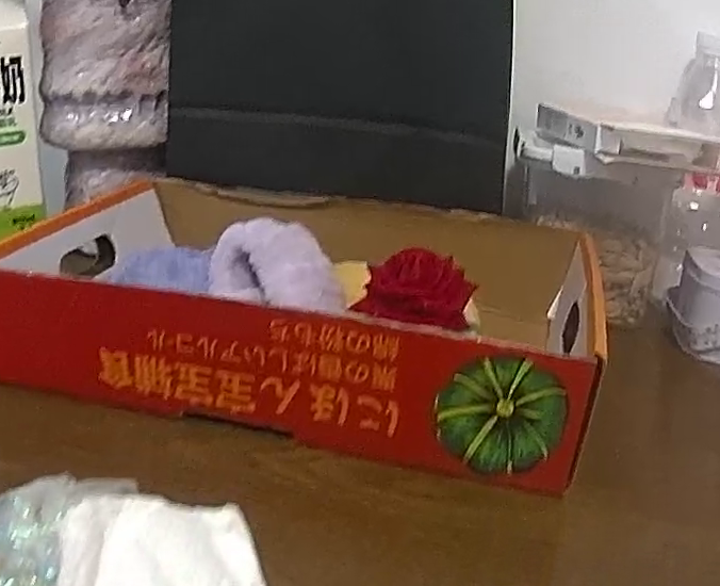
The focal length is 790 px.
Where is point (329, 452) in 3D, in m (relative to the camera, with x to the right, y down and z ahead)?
(-0.014, 0.075, 0.368)

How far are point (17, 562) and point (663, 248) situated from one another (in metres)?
0.498

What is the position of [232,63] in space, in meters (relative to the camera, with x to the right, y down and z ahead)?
(-0.088, -0.171, 0.563)

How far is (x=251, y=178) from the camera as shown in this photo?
1.906ft

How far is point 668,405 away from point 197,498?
286mm

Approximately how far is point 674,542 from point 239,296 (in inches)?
9.28

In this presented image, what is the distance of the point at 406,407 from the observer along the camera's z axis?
0.347m

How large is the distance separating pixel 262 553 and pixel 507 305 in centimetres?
30.9

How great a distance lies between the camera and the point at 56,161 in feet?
2.193

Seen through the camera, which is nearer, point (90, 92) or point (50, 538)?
point (50, 538)

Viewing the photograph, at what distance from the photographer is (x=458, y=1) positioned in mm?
506

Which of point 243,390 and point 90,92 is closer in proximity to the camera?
point 243,390

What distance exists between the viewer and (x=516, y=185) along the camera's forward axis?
0.578m

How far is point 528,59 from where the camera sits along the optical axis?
62.3cm

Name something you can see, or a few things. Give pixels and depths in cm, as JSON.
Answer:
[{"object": "glittery wrapper", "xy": [19, 558], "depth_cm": 21.3}, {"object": "red rose", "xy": [419, 287], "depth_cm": 36.9}, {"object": "red cardboard box", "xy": [285, 388], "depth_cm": 35.9}]

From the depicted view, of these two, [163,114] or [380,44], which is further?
[163,114]

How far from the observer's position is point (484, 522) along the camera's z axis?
0.324m

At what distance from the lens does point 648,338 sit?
1.788ft
